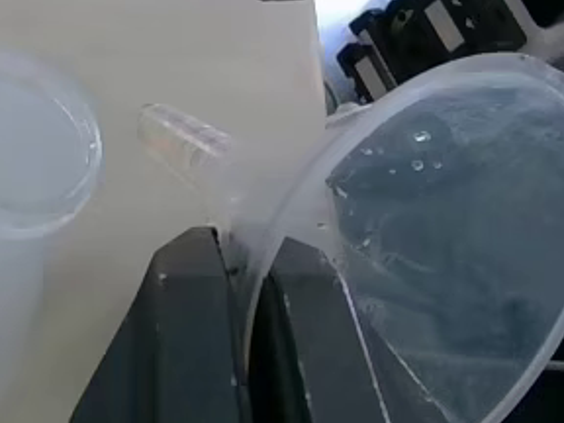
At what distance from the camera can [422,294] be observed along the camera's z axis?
5.34 inches

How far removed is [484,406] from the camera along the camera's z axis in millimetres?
131

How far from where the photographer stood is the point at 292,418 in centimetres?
6.4

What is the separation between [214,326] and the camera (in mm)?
69

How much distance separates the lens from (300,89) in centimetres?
42.1

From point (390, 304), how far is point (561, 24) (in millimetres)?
183

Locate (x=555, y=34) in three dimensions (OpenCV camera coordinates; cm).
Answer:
(9.4, -6.2, 28.4)

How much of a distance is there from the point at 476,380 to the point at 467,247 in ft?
0.072

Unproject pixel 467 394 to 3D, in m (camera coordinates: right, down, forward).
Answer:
(0.030, 0.030, 0.132)

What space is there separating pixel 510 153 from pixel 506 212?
0.035 ft

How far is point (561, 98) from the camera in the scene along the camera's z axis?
0.115m

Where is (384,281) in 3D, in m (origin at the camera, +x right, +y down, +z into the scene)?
(0.017, 0.012, 0.136)

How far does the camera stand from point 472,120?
0.118m

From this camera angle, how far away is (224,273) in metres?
0.076

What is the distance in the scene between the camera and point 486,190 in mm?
128
